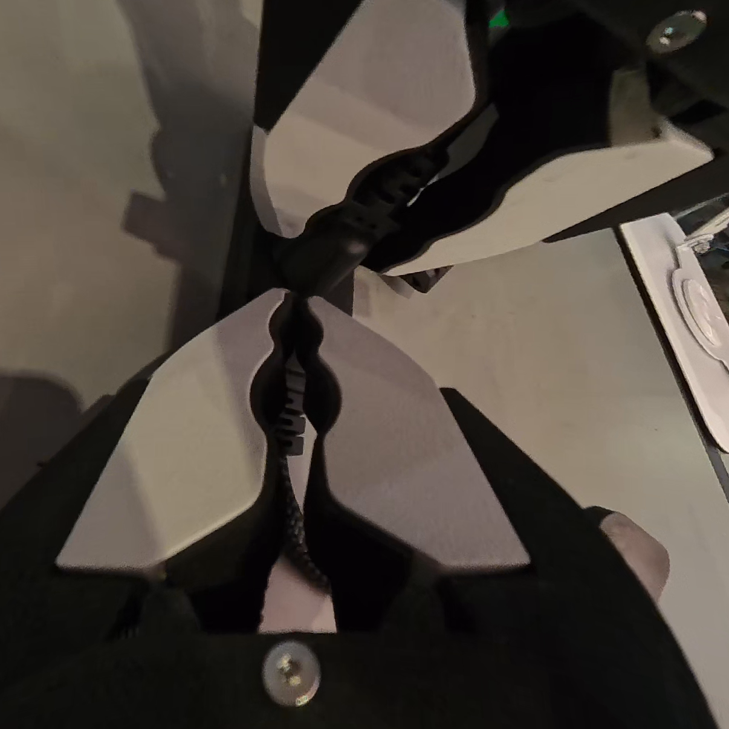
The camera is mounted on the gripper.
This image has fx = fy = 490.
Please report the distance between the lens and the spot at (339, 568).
About 7.6 cm.
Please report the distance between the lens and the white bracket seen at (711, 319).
About 47.7 cm.
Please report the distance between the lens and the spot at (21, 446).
About 10.8 cm.
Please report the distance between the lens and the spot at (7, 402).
About 10.8 cm.
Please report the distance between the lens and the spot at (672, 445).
About 35.5 cm.
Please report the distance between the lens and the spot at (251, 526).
About 7.1 cm.
